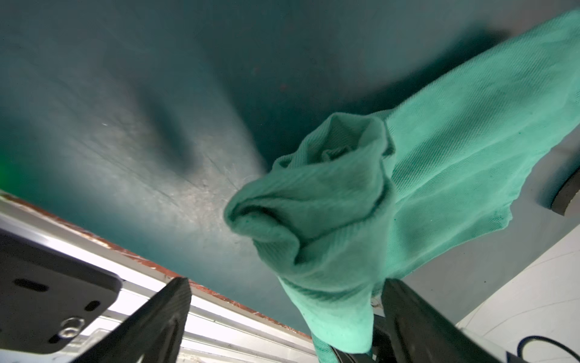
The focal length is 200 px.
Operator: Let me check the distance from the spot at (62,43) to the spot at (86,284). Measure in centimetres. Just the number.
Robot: 13.0
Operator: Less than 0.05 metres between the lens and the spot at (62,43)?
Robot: No
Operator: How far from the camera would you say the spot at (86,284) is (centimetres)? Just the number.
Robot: 13.1
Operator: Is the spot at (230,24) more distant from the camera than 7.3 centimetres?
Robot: Yes
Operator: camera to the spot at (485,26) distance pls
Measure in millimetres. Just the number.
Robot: 155
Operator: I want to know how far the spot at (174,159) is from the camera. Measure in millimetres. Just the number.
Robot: 123
